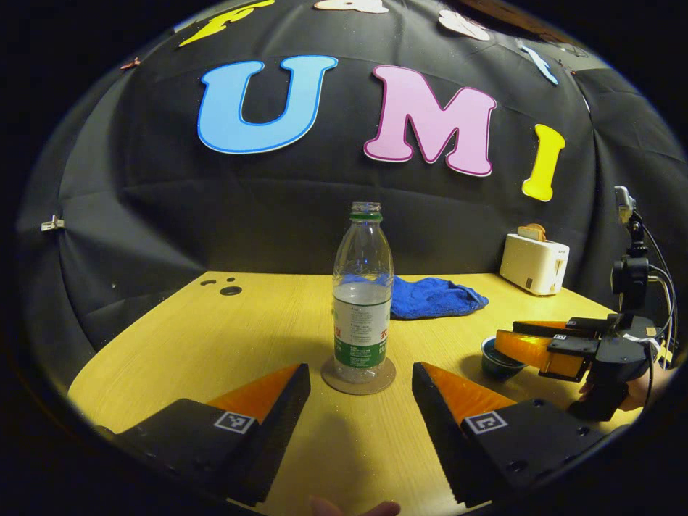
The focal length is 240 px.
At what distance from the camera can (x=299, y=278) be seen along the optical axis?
1.959ft

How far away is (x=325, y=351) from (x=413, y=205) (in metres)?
0.428

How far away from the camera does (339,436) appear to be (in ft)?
0.539

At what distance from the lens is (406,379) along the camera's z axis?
0.253 metres

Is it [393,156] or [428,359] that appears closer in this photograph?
[428,359]

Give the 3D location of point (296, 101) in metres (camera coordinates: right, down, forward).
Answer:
(-0.113, -0.388, 0.397)

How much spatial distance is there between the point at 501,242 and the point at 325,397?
0.707 metres

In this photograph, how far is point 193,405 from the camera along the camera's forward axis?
6.7 cm

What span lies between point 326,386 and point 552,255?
2.119 ft

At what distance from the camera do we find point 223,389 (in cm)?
21.1

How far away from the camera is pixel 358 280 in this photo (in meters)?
0.209

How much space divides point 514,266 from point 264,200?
74.6cm

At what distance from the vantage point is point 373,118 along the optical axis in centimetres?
43.2

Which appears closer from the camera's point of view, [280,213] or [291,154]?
[291,154]

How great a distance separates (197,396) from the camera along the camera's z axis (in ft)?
0.612

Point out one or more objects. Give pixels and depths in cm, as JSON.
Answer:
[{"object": "green-and-white label", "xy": [362, 301], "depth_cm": 21.2}, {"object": "light wooden table", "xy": [239, 335], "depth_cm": 33.4}, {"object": "dark teacup", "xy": [498, 361], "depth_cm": 20.7}, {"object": "round brown coaster", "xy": [361, 388], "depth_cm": 23.5}]

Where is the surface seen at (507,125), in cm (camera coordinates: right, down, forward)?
(46.2, -44.5, 44.0)

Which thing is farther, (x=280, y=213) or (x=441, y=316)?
(x=280, y=213)
